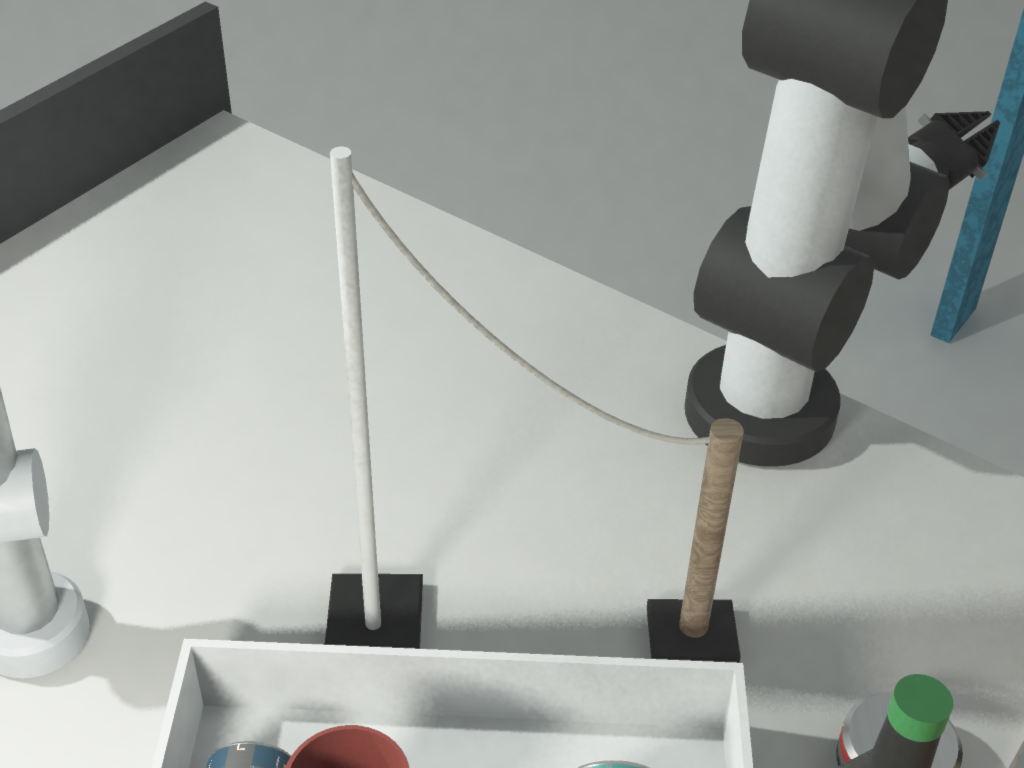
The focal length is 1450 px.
**Who is nearer to the camera, point (430, 31) or point (984, 462)?**
point (984, 462)

**quick q: point (928, 54) under 60 centimeters from the cam?**
no

**Distance of point (741, 533) from the lens (centimeters)? Leave out the unit.**
123

**Please report the distance between the lens and point (877, 284). Use centimeters. Leave out the unit.**
283

**In this photo, does point (979, 482) lie less than 50 centimeters from the point the shot was taken from?**
no

**For this image, determine the depth of point (459, 408). Use centimeters. Leave out the unit.**
133

